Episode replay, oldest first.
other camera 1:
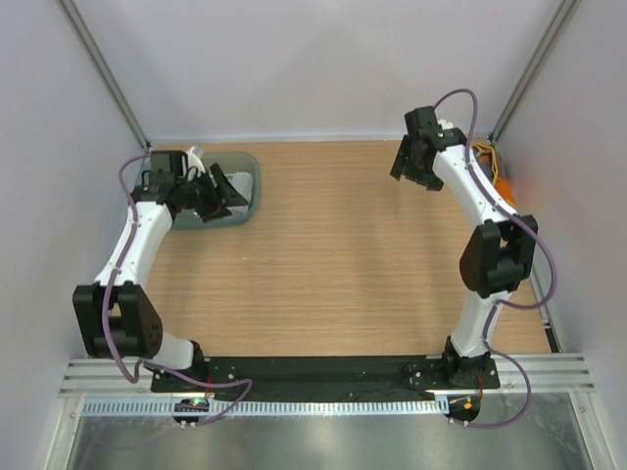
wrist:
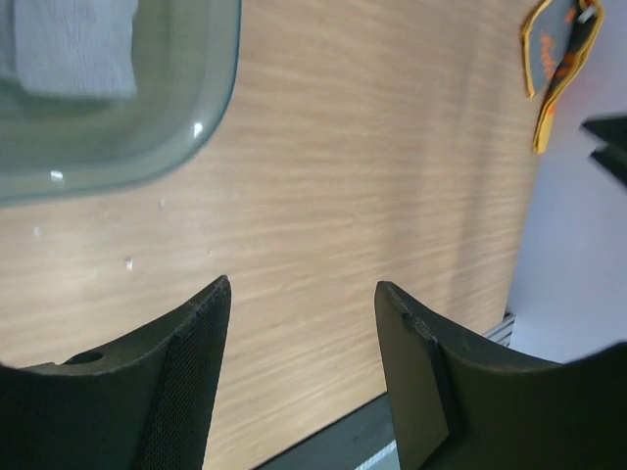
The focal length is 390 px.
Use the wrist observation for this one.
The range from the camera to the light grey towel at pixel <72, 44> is 0.22 m.
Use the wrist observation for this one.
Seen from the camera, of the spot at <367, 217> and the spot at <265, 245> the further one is the spot at <367, 217>.
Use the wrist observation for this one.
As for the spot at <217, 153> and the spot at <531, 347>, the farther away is the spot at <531, 347>.
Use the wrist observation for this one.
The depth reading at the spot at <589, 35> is 0.65 m.
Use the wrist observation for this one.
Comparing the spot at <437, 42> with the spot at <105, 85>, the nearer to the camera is the spot at <105, 85>.
